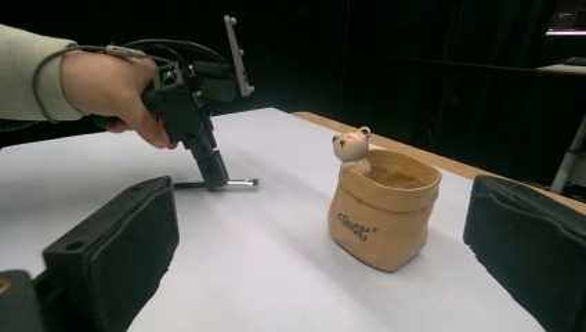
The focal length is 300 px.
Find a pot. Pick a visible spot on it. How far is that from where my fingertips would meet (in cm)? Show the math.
Where the fingertips would meet: pixel (316, 183), depth ≈ 11.2 cm
Pot: pixel (383, 213), depth ≈ 22.2 cm
Forward = object depth − fingertip depth = 22.2 − 11.2 = 11.0 cm
Right of the fingertips ≈ 5.8 cm
Down from the fingertips ≈ 2.9 cm
Total distance = √(forward² + right² + down²) = √(11.0² + 5.8² + 2.9²) = 12.8 cm
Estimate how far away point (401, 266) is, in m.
0.244
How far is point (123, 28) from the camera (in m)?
0.955
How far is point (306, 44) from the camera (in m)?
1.522
